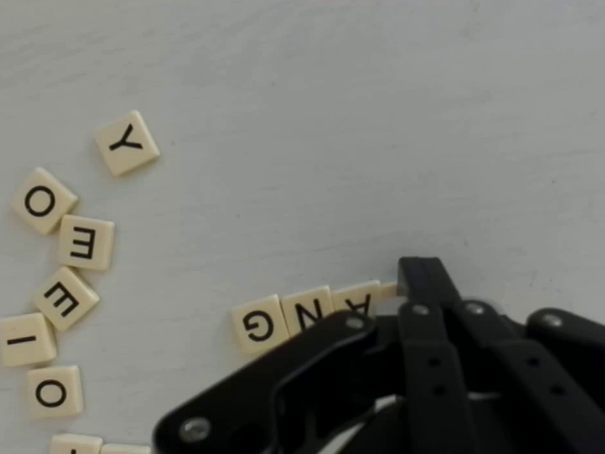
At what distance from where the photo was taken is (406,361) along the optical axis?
0.096m

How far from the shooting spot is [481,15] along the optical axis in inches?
6.69

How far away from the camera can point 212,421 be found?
0.088 m

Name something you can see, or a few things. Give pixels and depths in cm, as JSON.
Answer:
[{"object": "tile", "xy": [354, 295], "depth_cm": 17.7}]

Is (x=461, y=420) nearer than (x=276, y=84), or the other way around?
(x=461, y=420)

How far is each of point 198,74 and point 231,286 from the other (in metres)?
0.080

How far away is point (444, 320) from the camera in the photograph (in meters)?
0.122

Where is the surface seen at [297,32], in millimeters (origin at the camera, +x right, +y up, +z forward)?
(-2, 71, 176)

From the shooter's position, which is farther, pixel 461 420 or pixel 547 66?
pixel 547 66

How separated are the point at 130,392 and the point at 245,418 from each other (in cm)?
11.7

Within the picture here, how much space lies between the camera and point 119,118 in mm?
182

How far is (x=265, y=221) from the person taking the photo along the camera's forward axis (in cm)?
18.0

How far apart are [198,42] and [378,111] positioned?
7.1 centimetres

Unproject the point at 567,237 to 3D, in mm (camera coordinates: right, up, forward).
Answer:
(99, -4, 171)

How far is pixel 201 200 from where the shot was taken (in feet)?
0.596

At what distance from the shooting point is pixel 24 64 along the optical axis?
0.605 ft

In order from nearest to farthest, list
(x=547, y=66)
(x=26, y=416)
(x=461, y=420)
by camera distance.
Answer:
(x=461, y=420)
(x=547, y=66)
(x=26, y=416)
